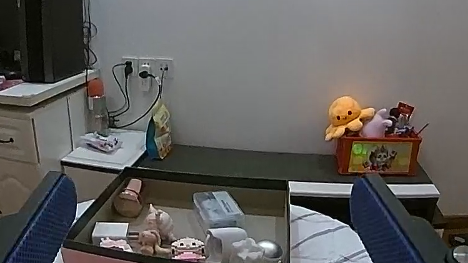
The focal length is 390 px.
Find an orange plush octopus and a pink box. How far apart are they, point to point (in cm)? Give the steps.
Orange plush octopus: at (348, 116), depth ≈ 139.5 cm
Pink box: at (265, 203), depth ≈ 58.9 cm
Difference in the image plane ≈ 43.9 cm
Depth difference = 139.5 - 58.9 = 80.6 cm
Straight-line distance = √(difference in the image plane² + depth difference²) = √(43.9² + 80.6²) = 91.8 cm
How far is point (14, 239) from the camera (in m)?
0.076
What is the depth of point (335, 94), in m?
1.553
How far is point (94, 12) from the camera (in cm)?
169.8
